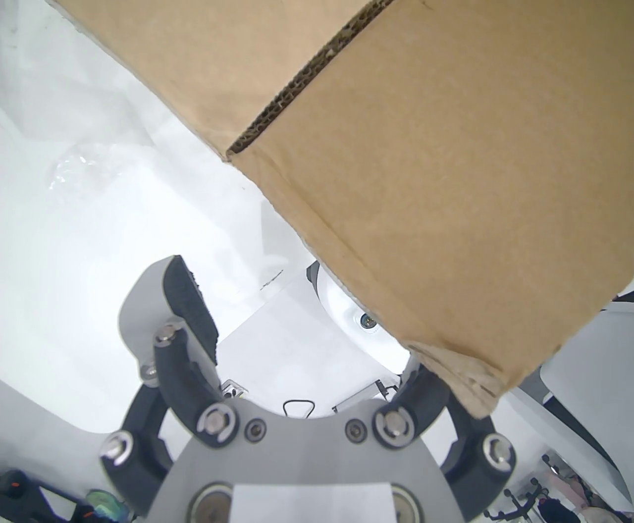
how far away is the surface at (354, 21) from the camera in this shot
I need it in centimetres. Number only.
8.1

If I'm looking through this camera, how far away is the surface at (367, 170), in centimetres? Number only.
8.4

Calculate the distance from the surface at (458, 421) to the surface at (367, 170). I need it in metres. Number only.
0.092

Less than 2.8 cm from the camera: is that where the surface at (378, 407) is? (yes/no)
No.

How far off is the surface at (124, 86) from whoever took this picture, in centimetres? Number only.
20.1

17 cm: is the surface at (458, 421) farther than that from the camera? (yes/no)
No.

